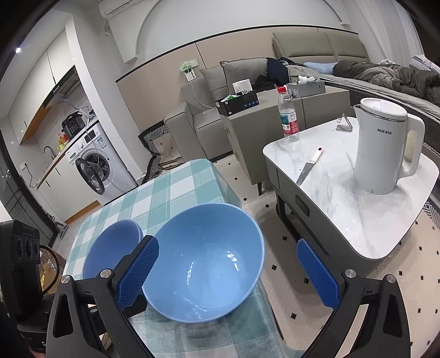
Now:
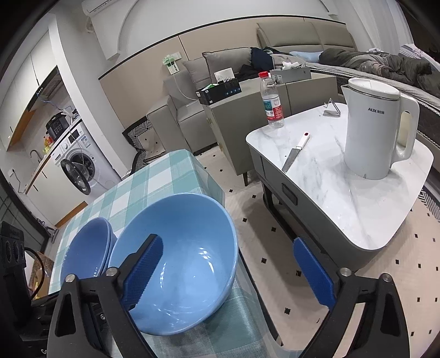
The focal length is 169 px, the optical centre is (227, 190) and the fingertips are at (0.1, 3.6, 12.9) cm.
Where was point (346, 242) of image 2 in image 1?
[351, 251]
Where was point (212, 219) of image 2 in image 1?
[239, 227]
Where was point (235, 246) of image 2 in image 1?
[262, 250]
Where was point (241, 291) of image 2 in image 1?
[259, 289]
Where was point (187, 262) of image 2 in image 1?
[212, 264]
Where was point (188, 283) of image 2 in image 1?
[213, 281]
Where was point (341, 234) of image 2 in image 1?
[347, 244]
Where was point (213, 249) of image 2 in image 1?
[238, 252]
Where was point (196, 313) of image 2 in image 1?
[220, 307]
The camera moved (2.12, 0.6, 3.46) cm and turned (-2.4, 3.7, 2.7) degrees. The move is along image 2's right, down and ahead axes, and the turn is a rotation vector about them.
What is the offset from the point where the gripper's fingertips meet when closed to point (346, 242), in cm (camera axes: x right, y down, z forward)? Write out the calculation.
In image 1: (351, 251)
Lens distortion: too large to triangulate
Depth ≈ 25.5 cm
Right of the camera ≈ 22.8 cm
Down from the camera ≈ 9.9 cm
From the fingertips = (right, down, depth) - fingertips = (22.8, 9.9, 25.5) - (0.1, 3.6, 12.9) = (22.7, 6.3, 12.6) cm
Is that point where the fingertips would close? no
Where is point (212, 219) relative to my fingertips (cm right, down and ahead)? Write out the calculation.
In image 1: (239, 227)
Lens distortion: small
Corrected for the turn = (239, 227) rotated by (2.4, -3.7, -2.7) degrees = (230, 219)
Shift in x = 230 - 212 = 18 px
Pixels from centre = 230 - 227 = 3 px
Depth = (focal length × move right - pixels from centre × move ahead) / shift = (169 × 2.12 - 3 × 3.46) / 18 = (358.28 - 10.38) / 18 = 347.9 / 18 = 19.3 cm
Right of the camera = (x - centre x) × depth / focal length = (212 - 227) × 19.3 / 169 = -1.7 cm
Down from the camera = (y - centre y) × depth / focal length = (219 - 190) × 19.3 / 169 = 3.3 cm
From the fingertips = (right, down, depth) - fingertips = (-1.7, 3.3, 19.3) - (0.1, 3.6, 12.9) = (-1.8, -0.3, 6.4) cm
Is that point where the fingertips would close? no
